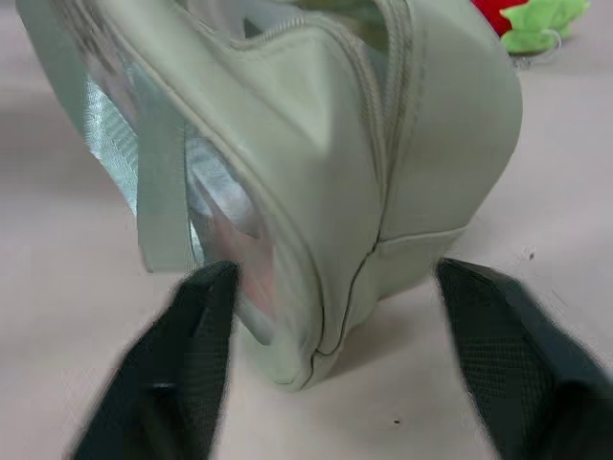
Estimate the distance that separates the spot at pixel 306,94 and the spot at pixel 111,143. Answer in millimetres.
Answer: I get 131 millimetres.
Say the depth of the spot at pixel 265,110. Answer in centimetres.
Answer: Roughly 9.2 centimetres from the viewpoint.
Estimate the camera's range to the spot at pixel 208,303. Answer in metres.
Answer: Around 0.075 metres.
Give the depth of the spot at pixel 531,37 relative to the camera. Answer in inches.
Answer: 13.1 inches or so.
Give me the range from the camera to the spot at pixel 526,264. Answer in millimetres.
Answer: The camera is 211 millimetres from the spot at pixel 526,264.
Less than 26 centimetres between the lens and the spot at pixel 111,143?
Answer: yep
